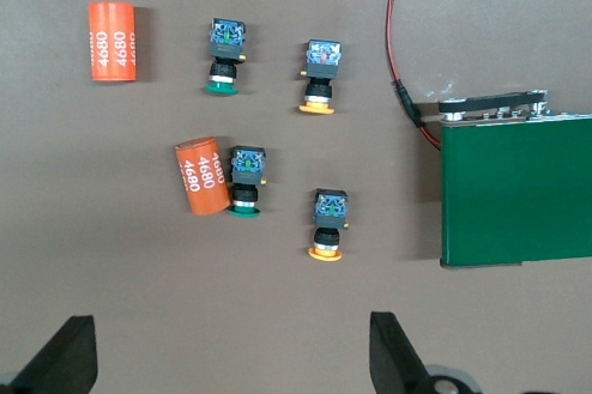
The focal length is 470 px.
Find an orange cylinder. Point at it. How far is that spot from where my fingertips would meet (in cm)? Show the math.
Where the fingertips would meet: at (235, 324), depth ≈ 16.4 cm
Orange cylinder: at (110, 18), depth ≈ 47.6 cm
Forward = object depth - fingertip depth = 47.6 - 16.4 = 31.2 cm
Right of the fingertips ≈ -14.8 cm
Down from the fingertips ≈ -19.6 cm
Straight-line distance = √(forward² + right² + down²) = √(31.2² + (-14.8)² + (-19.6)²) = 39.7 cm
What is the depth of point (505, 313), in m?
0.574
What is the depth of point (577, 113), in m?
0.525
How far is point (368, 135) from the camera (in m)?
0.536
